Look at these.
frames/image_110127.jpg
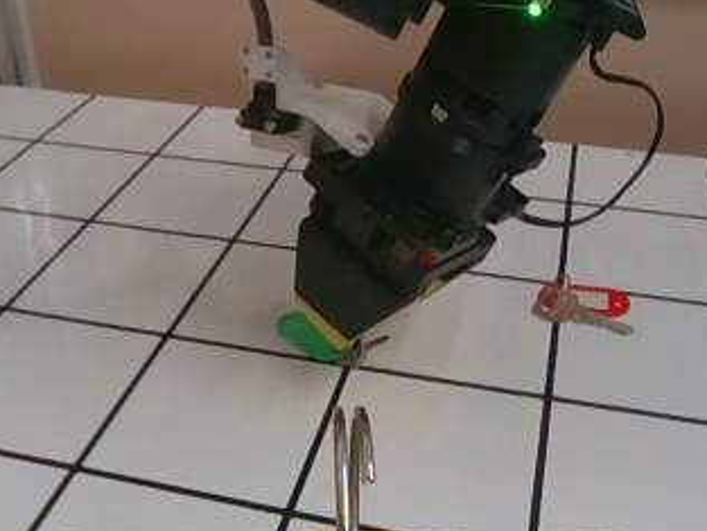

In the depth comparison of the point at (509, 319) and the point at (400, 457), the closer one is the point at (400, 457).
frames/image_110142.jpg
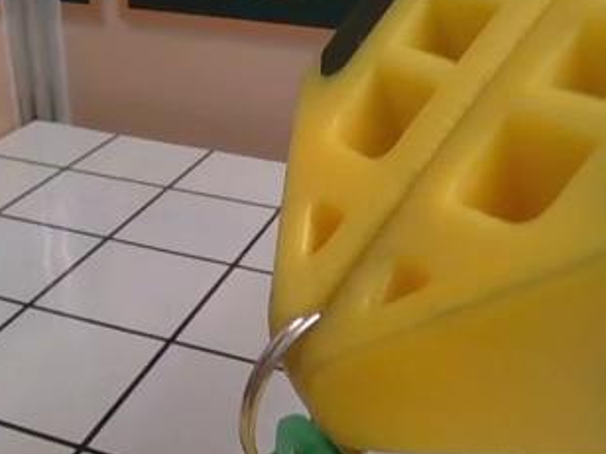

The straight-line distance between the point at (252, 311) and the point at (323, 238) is 410 millimetres.
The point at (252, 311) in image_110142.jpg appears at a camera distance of 490 millimetres.
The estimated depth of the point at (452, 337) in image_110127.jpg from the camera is 474 millimetres.
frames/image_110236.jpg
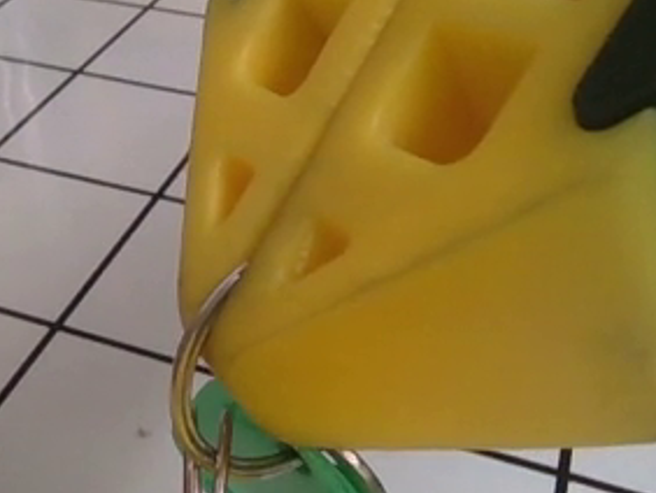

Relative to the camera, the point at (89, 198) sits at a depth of 440 millimetres.
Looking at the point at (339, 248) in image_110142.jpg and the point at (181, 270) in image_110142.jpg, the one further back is the point at (181, 270) in image_110142.jpg.
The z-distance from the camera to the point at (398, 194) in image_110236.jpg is 68 millimetres.
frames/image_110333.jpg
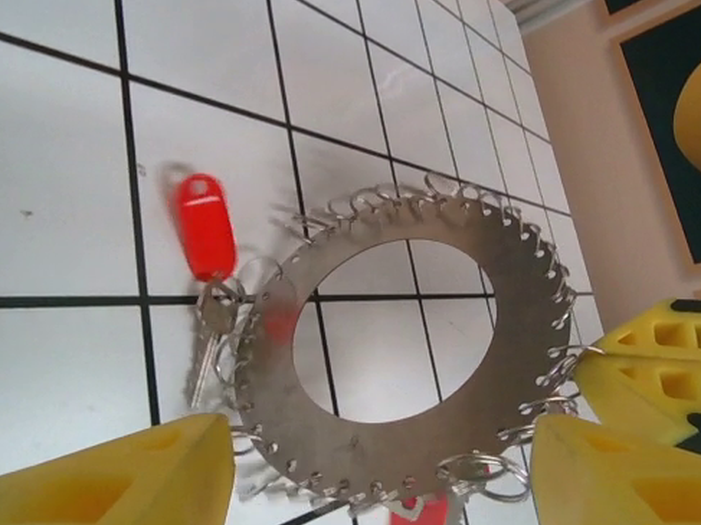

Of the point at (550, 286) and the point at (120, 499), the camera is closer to the point at (120, 499).
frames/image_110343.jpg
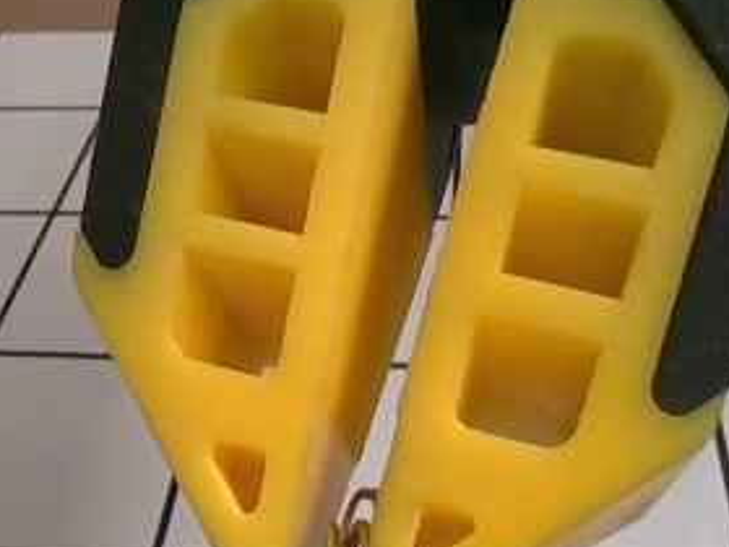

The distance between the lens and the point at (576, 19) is 89 millimetres.
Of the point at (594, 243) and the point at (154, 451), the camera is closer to the point at (594, 243).
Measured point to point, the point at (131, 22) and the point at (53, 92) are 540 millimetres apart.
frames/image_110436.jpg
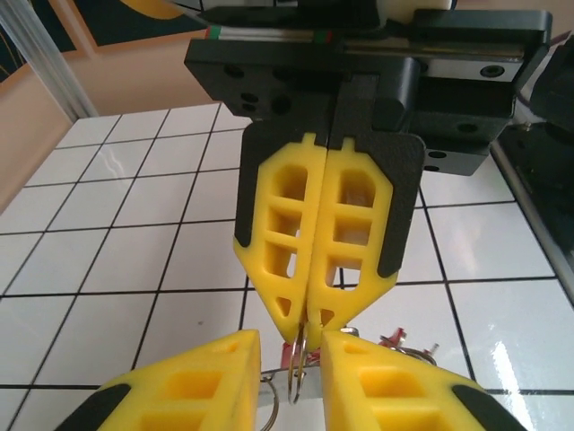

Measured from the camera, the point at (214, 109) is 638 millimetres away.
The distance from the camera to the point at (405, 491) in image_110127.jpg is 386 millimetres.
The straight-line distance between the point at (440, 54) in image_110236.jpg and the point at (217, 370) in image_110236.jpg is 31 millimetres.
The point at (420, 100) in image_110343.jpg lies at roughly 108 millimetres from the camera.
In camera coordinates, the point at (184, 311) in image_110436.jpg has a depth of 366 millimetres.
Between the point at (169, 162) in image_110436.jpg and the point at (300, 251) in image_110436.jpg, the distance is 488 millimetres.
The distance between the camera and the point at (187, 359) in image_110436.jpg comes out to 74 millimetres.
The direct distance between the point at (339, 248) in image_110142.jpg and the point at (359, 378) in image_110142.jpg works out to 13 millimetres.
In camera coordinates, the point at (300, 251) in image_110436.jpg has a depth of 106 millimetres.
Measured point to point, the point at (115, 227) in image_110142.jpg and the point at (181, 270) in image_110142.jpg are 84 millimetres apart.
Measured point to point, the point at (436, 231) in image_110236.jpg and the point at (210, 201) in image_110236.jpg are 25 millimetres apart.
